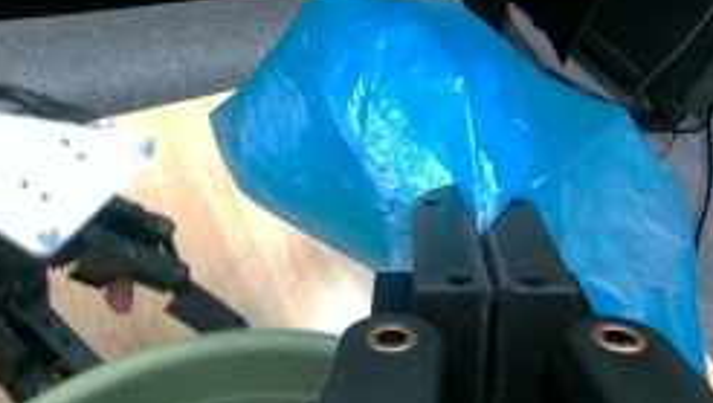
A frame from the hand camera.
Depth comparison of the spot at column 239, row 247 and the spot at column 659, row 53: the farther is the spot at column 659, row 53.
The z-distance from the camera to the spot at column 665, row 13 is 1.40 m.
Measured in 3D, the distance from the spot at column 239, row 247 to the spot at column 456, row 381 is 0.41 m.
